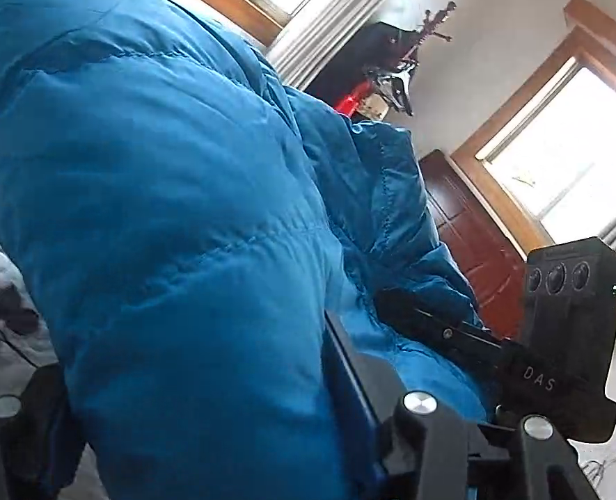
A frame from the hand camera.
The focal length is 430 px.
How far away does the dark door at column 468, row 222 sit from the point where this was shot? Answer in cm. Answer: That's 251.6 centimetres.
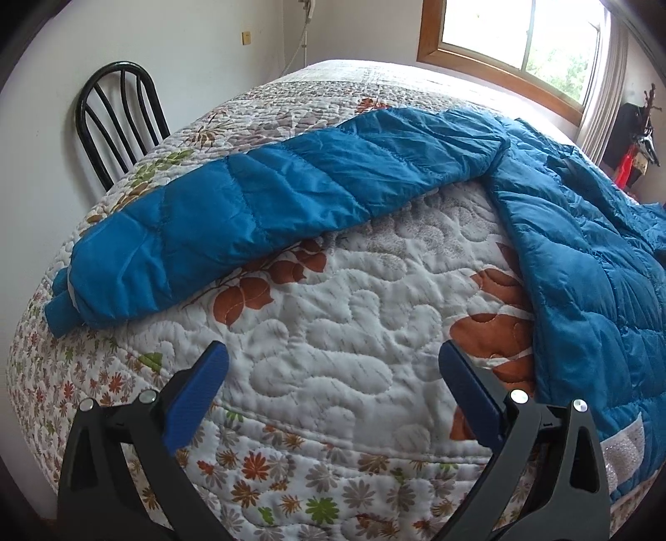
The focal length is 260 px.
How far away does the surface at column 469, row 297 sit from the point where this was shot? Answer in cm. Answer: That's 13.4 centimetres.
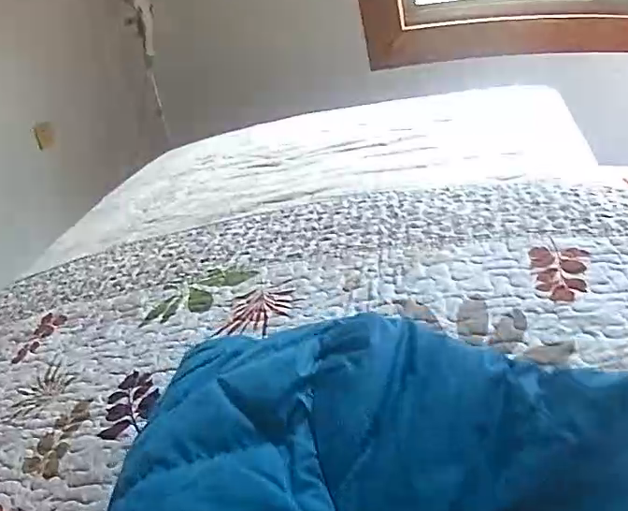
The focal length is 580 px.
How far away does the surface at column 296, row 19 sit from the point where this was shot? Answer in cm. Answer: That's 196.2 centimetres.
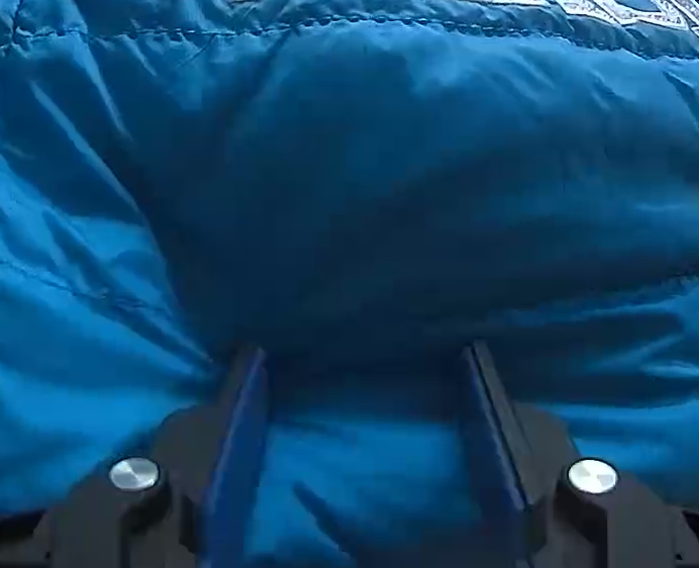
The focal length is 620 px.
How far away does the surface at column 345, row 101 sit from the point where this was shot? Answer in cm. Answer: That's 11.9 centimetres.
